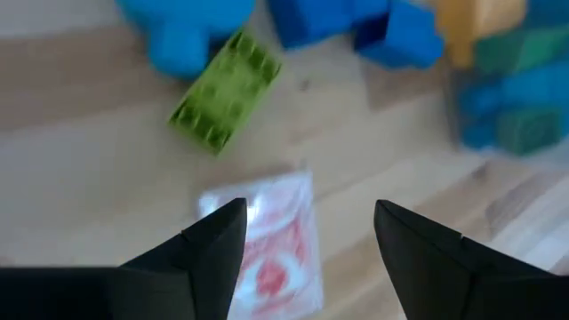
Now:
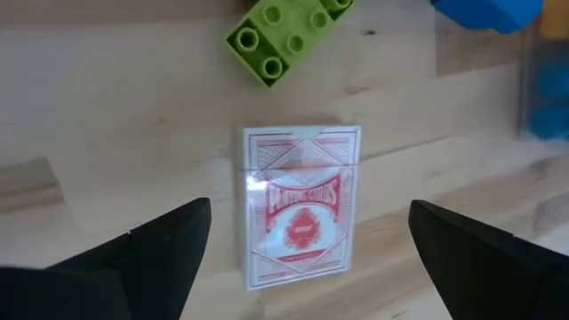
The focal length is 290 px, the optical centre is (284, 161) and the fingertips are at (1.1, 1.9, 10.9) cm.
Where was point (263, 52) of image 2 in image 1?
[207, 123]
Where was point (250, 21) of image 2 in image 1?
[190, 98]
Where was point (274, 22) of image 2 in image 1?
[212, 96]
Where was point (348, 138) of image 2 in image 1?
[301, 182]
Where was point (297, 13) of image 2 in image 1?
[233, 84]
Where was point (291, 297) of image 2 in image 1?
out of view
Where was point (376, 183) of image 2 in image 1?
[334, 219]
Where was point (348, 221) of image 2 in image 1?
[314, 261]
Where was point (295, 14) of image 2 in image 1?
[231, 85]
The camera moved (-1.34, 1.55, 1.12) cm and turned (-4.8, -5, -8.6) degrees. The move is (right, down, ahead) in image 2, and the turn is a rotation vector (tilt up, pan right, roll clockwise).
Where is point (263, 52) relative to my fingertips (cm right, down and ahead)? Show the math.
In image 1: (207, 123)
Lens distortion: small
With the camera's turn undone = (207, 123) rotated by (4.8, 5, 8.6) degrees = (241, 90)
Shift in y = 90 - 52 = 38 px
Pixels from centre = 90 - 161 = -71 px
Depth = (focal length * move down - pixels from centre * move ahead) / shift = (290 * 1.55 - (-71) * 1.12) / 38 = (449.5 - (-79.52)) / 38 = 529.02 / 38 = 13.9 cm
Right of the camera = (x - centre x) * depth / focal length = (263 - 284) * 13.9 / 290 = -1.0 cm
Down from the camera = (y - centre y) * depth / focal length = (52 - 161) * 13.9 / 290 = -5.2 cm
Offset = (right, down, depth) - fingertips = (-1.0, -5.2, 13.9) - (1.1, 1.9, 10.9) = (-2.1, -7.1, 3.0) cm
Would the fingertips close on that exact spot? no
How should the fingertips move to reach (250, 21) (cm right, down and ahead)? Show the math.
In image 1: (190, 98)
Lens distortion: small
With the camera's turn undone = (190, 98) rotated by (4.8, 5, 8.6) degrees = (228, 62)
Shift in y = 62 - 21 = 41 px
Pixels from centre = 62 - 161 = -99 px
Depth = (focal length * move down - pixels from centre * move ahead) / shift = (290 * 1.55 - (-99) * 1.12) / 41 = (449.5 - (-110.88)) / 41 = 560.38 / 41 = 13.7 cm
Right of the camera = (x - centre x) * depth / focal length = (250 - 284) * 13.7 / 290 = -1.6 cm
Down from the camera = (y - centre y) * depth / focal length = (21 - 161) * 13.7 / 290 = -6.6 cm
Offset = (right, down, depth) - fingertips = (-1.6, -6.6, 13.7) - (1.1, 1.9, 10.9) = (-2.7, -8.5, 2.8) cm
Would the fingertips close on that exact spot? no
